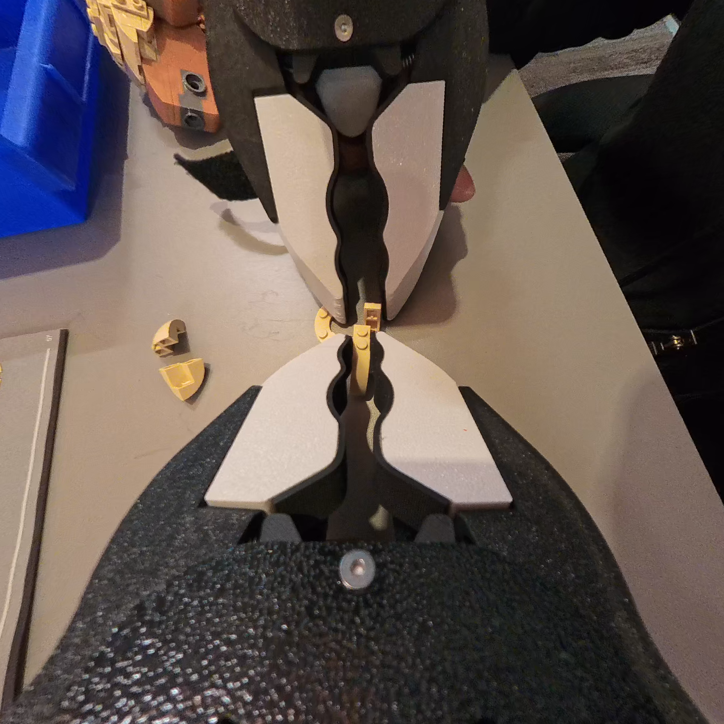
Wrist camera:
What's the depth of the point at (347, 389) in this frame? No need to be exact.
About 6 in
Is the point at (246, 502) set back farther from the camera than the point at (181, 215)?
Nope
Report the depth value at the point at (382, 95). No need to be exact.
About 5 in
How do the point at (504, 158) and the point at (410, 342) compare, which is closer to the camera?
The point at (410, 342)
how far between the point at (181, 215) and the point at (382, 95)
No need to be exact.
About 5 in
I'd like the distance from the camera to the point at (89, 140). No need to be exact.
About 8 in
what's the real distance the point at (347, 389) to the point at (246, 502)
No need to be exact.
About 4 in
